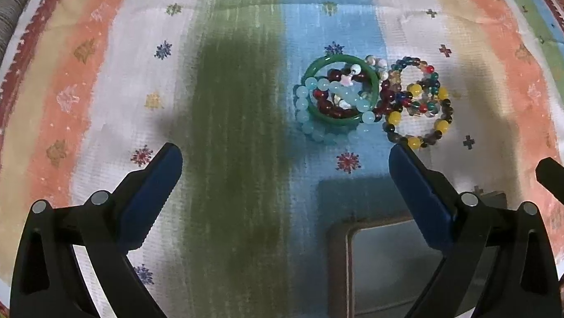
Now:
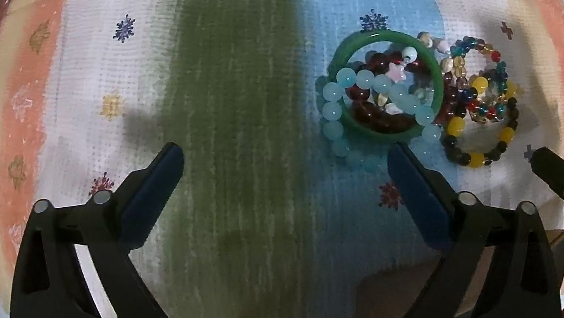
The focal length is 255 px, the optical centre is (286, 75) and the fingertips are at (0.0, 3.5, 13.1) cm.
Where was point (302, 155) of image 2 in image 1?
[283, 133]
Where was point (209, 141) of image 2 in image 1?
[224, 120]
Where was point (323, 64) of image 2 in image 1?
[298, 77]
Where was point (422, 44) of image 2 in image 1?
[366, 63]
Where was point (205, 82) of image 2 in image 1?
[222, 85]
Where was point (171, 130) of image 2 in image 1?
[197, 116]
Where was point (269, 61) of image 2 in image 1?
[263, 74]
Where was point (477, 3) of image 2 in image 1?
[418, 32]
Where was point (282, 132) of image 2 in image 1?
[271, 118]
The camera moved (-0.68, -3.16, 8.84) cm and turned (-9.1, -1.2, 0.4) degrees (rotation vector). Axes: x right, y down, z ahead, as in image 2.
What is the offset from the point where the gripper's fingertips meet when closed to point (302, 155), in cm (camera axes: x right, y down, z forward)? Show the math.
Match in image 1: (283, 133)
Lens distortion: small
Corrected for the turn = (283, 133) rotated by (9.1, 1.2, -0.4) degrees = (289, 92)
Shift in y = 92 - 155 = -63 px
Pixels from centre = 92 - 75 = 17 px
Depth = (focal length * move down - pixels from centre * move ahead) / shift = (255 * (-3.16) - 17 * 8.84) / (-63) = (-805.8 - 150.28) / (-63) = -956.08 / (-63) = 15.2 cm
Right of the camera ≈ 1.0 cm
Down from the camera ≈ 5.0 cm
Offset = (right, down, depth) - fingertips = (1.0, 5.0, 15.2) - (0.0, 3.5, 13.1) = (1.0, 1.5, 2.1) cm
Is that point where the fingertips would close? no
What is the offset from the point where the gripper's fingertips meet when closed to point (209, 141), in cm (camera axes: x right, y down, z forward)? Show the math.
Match in image 1: (224, 120)
Lens distortion: small
Corrected for the turn = (224, 120) rotated by (9.1, 1.2, -0.4) degrees = (231, 79)
Shift in y = 79 - 141 = -62 px
Pixels from centre = 79 - 75 = 4 px
Depth = (focal length * move down - pixels from centre * move ahead) / shift = (255 * (-3.16) - 4 * 8.84) / (-62) = (-805.8 - 35.36) / (-62) = -841.16 / (-62) = 13.6 cm
Right of the camera ≈ -4.3 cm
Down from the camera ≈ 3.7 cm
Offset = (right, down, depth) - fingertips = (-4.3, 3.7, 13.6) - (0.0, 3.5, 13.1) = (-4.3, 0.2, 0.5) cm
Is that point where the fingertips would close? maybe
